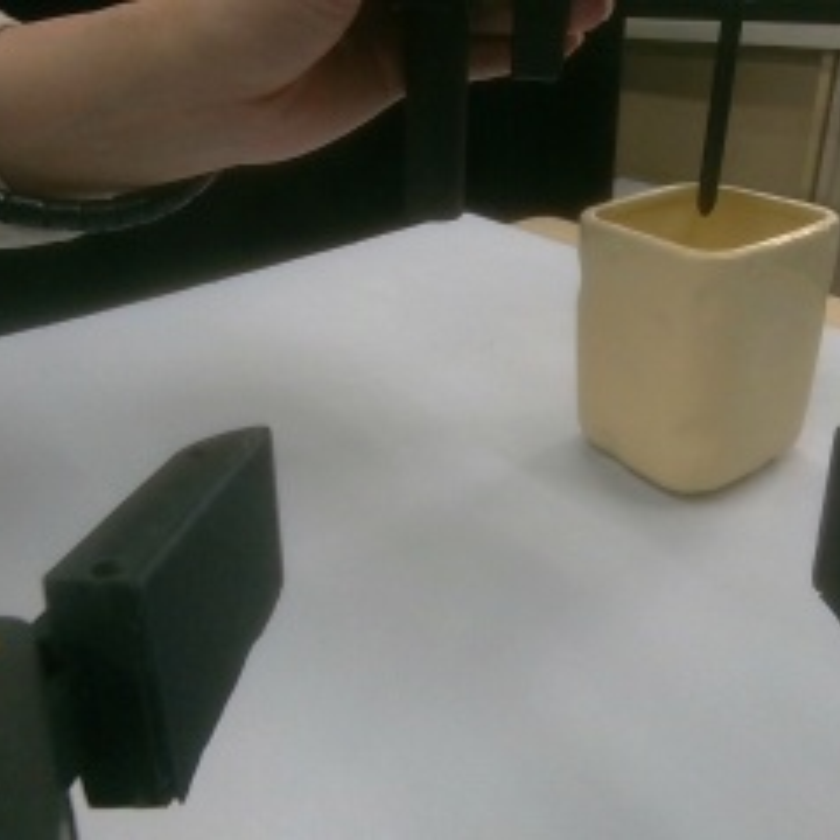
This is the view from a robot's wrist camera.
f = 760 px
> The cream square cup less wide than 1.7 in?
No.
